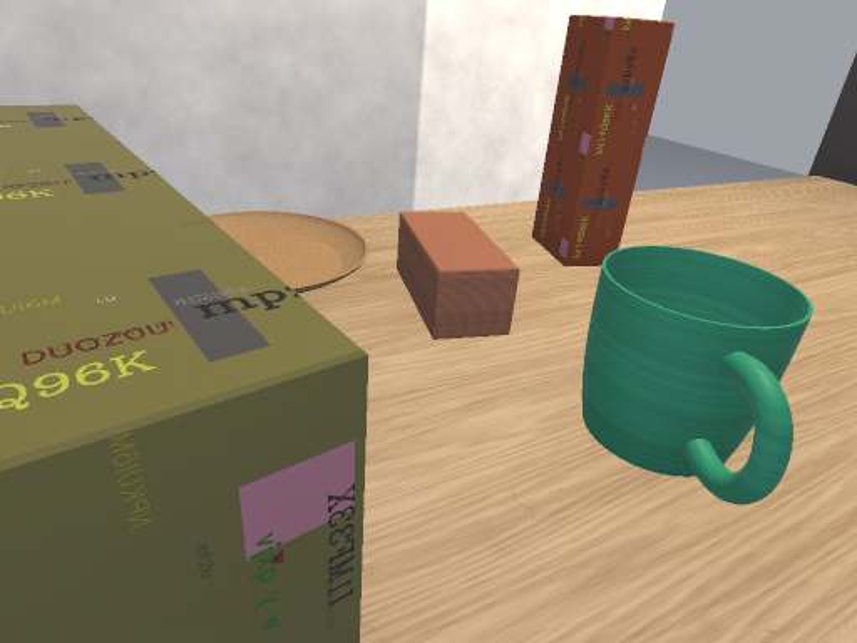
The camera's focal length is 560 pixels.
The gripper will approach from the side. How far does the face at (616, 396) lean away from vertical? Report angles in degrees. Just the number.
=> 6
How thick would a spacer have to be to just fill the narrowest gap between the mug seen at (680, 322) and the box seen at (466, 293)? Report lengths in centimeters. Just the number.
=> 5
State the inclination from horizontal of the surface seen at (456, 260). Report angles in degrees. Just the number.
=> 0
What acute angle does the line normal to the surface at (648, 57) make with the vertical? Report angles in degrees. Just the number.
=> 90
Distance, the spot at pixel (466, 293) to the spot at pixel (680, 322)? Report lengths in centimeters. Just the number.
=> 12
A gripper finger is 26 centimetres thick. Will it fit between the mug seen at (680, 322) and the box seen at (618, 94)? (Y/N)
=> N
